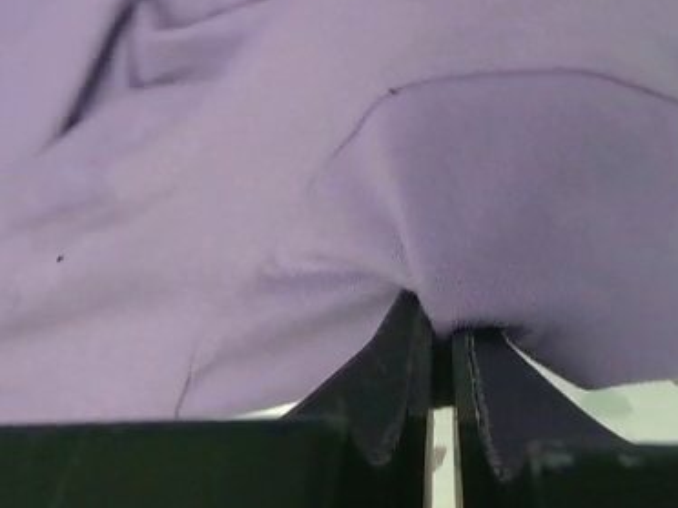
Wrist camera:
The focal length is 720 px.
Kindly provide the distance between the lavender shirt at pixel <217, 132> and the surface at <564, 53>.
Approximately 149 millimeters

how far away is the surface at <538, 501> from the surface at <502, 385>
Approximately 58 millimeters

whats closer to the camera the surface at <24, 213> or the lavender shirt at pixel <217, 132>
The lavender shirt at pixel <217, 132>

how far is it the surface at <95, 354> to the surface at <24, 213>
Approximately 74 millimeters

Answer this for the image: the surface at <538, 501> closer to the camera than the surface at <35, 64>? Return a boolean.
True

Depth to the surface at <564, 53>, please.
Approximately 181 millimeters

